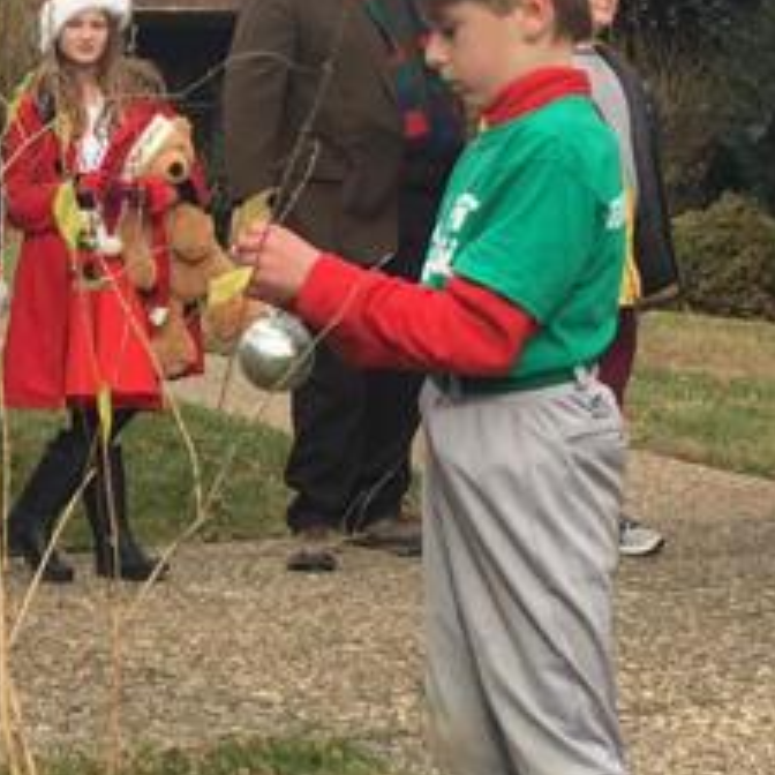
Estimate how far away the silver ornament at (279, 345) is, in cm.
341.6
